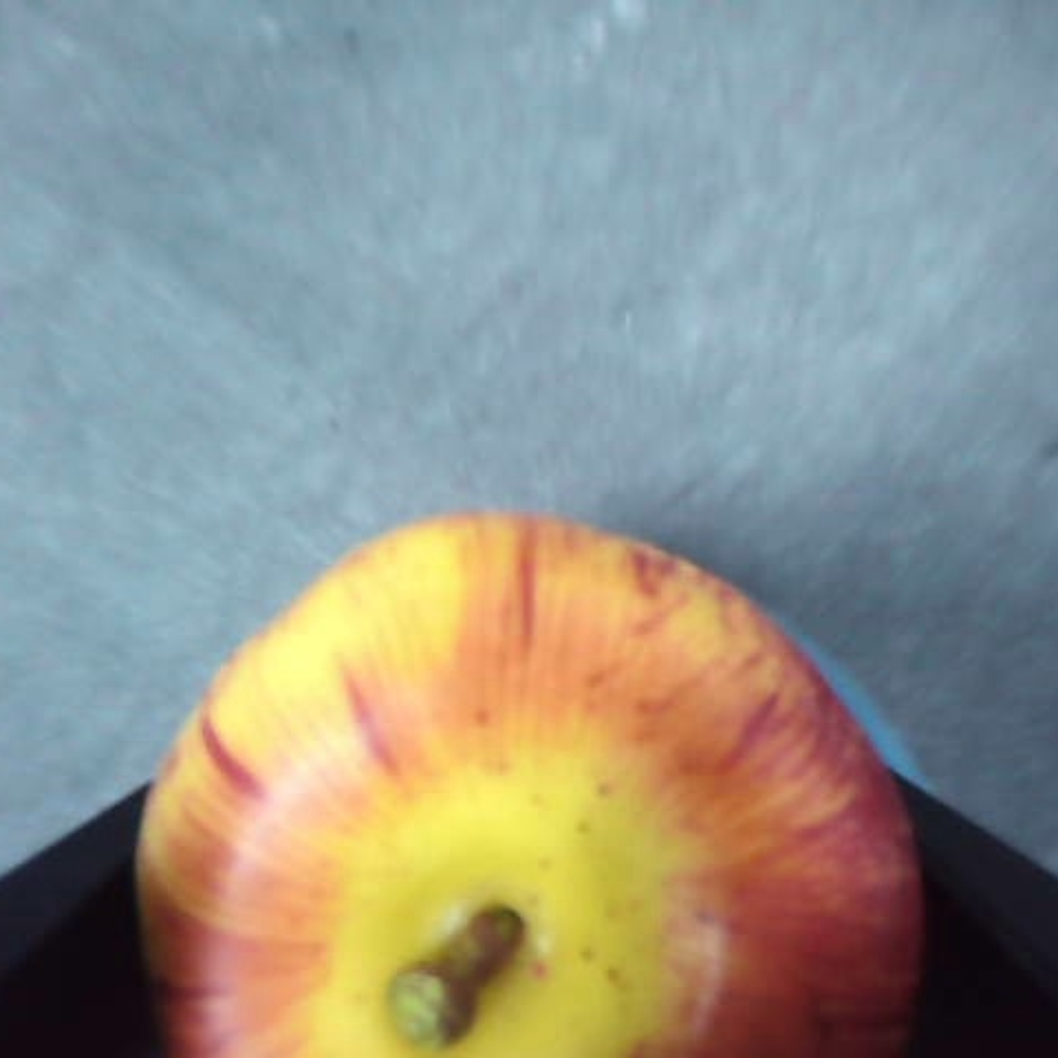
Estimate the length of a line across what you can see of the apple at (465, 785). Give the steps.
Actual size ≈ 6.2 cm
Endpoints: (155, 785), (893, 785)
Size in the image = 893 - 155 = 738 px
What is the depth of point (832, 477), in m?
0.210
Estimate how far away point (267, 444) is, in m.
0.221
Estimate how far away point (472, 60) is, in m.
0.242
